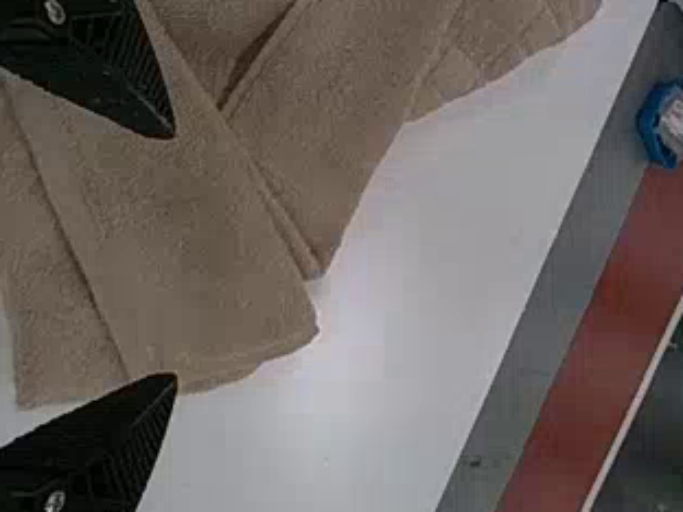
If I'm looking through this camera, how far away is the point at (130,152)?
22.7 cm

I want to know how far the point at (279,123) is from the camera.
26.6 cm

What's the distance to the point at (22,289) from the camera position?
22.4 cm

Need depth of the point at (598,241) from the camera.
188.5 cm

